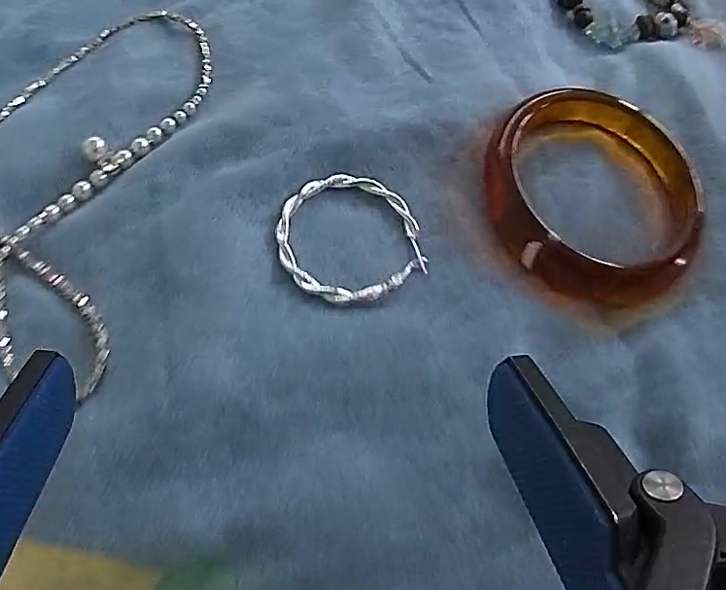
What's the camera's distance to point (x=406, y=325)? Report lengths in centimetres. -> 15.7 cm
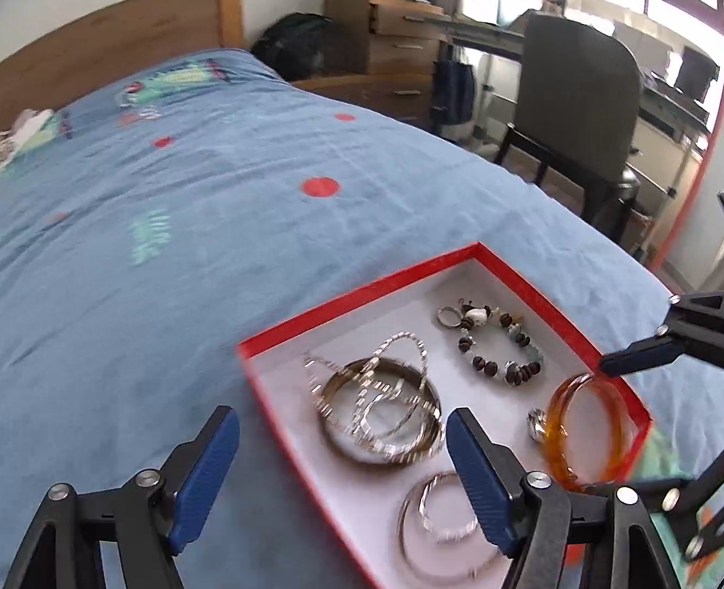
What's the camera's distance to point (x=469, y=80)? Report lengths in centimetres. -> 134.5 cm
